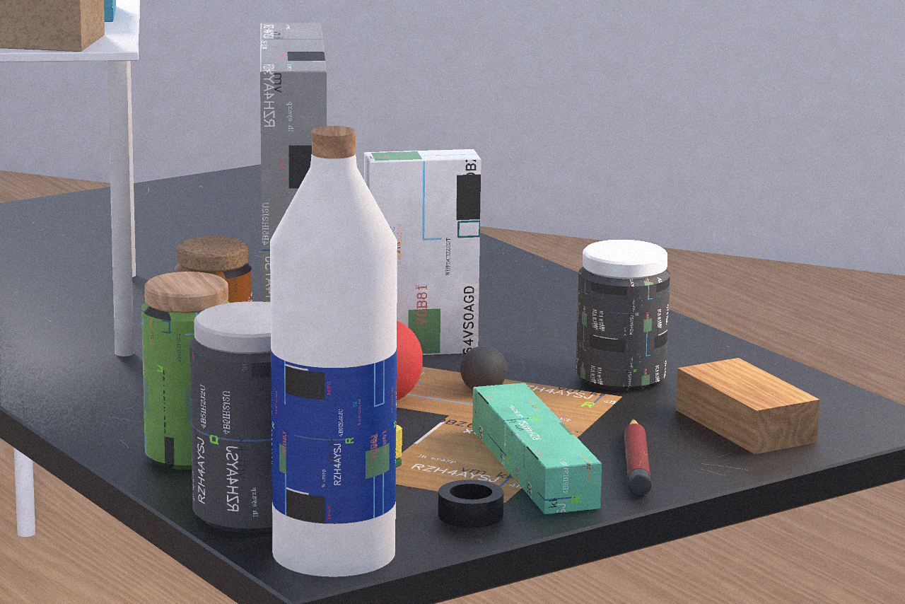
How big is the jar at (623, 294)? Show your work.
Actual size ≈ 13.0 cm
Edge pixels: (620, 390), (625, 240)
Size in the image = √((625 − 620)² + (390 − 240)²) = 150 px
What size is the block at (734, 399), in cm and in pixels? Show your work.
Actual size ≈ 13.4 cm
Edge pixels: (677, 370), (817, 442)
Size in the image = √((817 − 677)² + (442 − 370)²) = 157 px
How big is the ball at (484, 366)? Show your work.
Actual size ≈ 3.9 cm
Edge pixels: (460, 371), (506, 362)
Size in the image = √((506 − 460)² + (371 − 362)²) = 47 px
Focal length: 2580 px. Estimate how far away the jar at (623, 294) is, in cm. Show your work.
Distance from the camera = focal length × actual size ÷ size in the image = 2580 × 13.0 ÷ 150 = 223.6 cm
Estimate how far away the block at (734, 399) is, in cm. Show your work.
Distance from the camera = focal length × actual size ÷ size in the image = 2580 × 13.4 ÷ 157 = 220.2 cm
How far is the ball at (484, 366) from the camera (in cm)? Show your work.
Distance from the camera = focal length × actual size ÷ size in the image = 2580 × 3.9 ÷ 47 = 214.1 cm
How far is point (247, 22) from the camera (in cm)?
582.2
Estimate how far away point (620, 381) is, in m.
2.19
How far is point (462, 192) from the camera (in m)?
2.25
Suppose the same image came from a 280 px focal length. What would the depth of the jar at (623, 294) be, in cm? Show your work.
Distance from the camera = focal length × actual size ÷ size in the image = 280 × 13.0 ÷ 150 = 24.3 cm
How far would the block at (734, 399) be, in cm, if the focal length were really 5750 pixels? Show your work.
Distance from the camera = focal length × actual size ÷ size in the image = 5750 × 13.4 ÷ 157 = 490.8 cm
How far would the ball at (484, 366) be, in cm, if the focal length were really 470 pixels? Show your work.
Distance from the camera = focal length × actual size ÷ size in the image = 470 × 3.9 ÷ 47 = 39.0 cm
